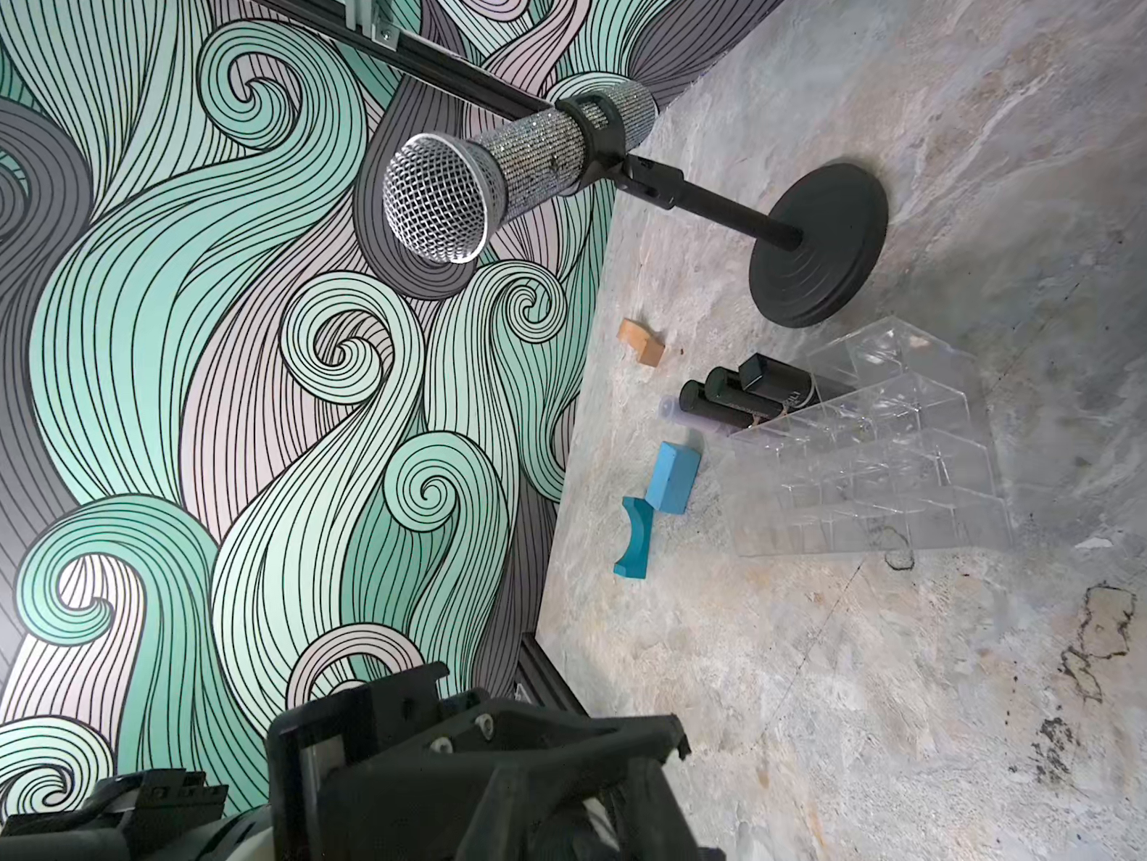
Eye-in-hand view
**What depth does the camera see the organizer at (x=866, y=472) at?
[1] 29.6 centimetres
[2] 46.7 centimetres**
[1]

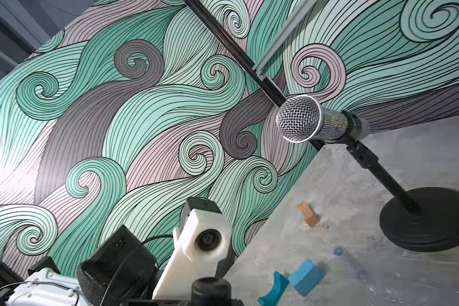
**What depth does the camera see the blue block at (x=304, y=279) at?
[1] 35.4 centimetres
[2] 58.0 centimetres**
[1]

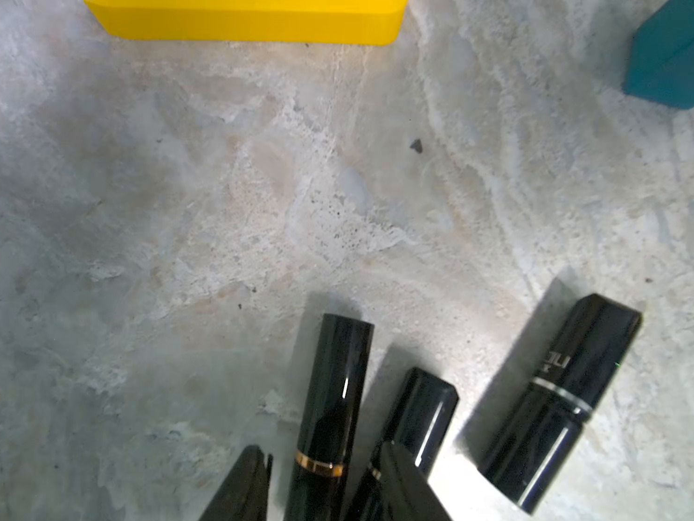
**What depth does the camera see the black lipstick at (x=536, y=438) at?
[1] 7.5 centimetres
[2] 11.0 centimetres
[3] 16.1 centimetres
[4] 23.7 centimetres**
[2]

